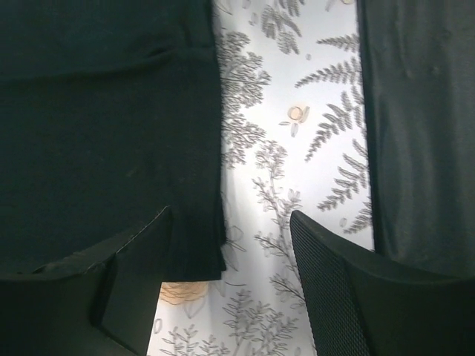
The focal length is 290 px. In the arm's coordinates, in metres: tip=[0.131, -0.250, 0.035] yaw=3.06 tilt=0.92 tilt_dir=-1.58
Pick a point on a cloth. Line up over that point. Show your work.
Cloth: at (111, 114)
Where the gripper would land: (233, 212)
Offset right in the picture ≈ -0.074 m
Offset up in the picture ≈ 0.059 m
Picture right, in the arm's axes = (cos(yaw), sin(yaw)) = (cos(3.06), sin(3.06)) = (-0.997, 0.082)
Picture up, in the arm's axes = (-sin(yaw), cos(yaw)) = (-0.082, -0.997)
Move = offset right * picture right + offset up * picture up = -0.074 * (-0.997, 0.082) + 0.059 * (-0.082, -0.997) = (0.069, -0.065) m
New position = tip + move = (0.131, -0.250) + (0.069, -0.065) = (0.200, -0.315) m
Length of the move = sqrt(0.069^2 + (-0.065)^2) = 0.095 m
Already lined up (within 0.02 m)? 0.095 >= 0.02, so no
